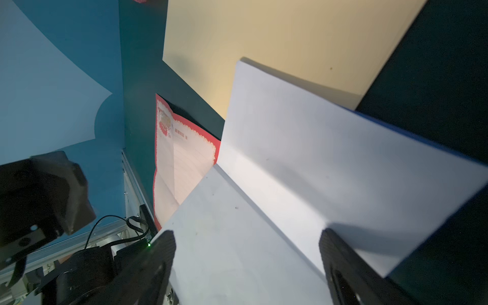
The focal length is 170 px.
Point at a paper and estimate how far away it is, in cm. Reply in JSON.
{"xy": [324, 168], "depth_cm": 9.2}
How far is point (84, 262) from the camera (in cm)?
28.2
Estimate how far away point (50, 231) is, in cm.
12.9
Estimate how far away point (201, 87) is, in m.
0.162
